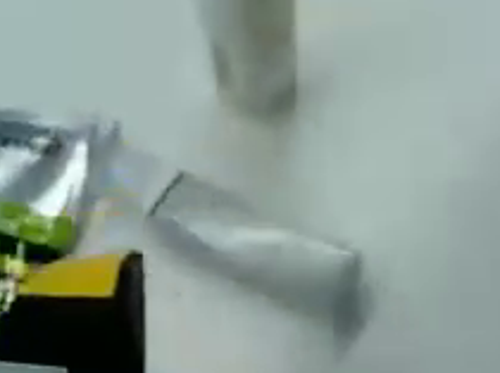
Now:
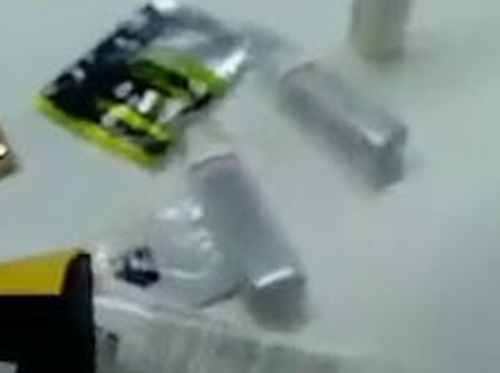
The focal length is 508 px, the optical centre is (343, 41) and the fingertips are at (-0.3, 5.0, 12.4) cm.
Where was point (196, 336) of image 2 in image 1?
out of view
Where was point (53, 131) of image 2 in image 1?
out of view
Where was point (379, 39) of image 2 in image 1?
[259, 83]
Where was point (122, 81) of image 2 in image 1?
out of view
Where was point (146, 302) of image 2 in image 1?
out of view
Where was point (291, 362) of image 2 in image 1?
out of view
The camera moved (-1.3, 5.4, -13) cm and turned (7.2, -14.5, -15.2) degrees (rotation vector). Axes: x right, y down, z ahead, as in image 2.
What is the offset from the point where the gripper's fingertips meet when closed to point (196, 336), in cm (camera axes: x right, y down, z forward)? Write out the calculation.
In image 1: out of view, so can't triangulate
Depth by eye ≈ 17.6 cm
Right of the camera ≈ -6.0 cm
Down from the camera ≈ 12.1 cm
From the fingertips = (right, down, depth) - fingertips = (-6.0, 12.1, 17.6) - (-0.3, 5.0, 12.4) = (-5.7, 7.1, 5.2) cm
Is that point where the fingertips would close? no
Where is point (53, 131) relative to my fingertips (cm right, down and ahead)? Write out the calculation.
In image 1: out of view, so can't triangulate
Depth by eye ≈ 28.5 cm
Right of the camera ≈ -18.7 cm
Down from the camera ≈ 5.8 cm
From the fingertips = (right, down, depth) - fingertips = (-18.7, 5.8, 28.5) - (-0.3, 5.0, 12.4) = (-18.4, 0.8, 16.1) cm
Is that point where the fingertips would close? no
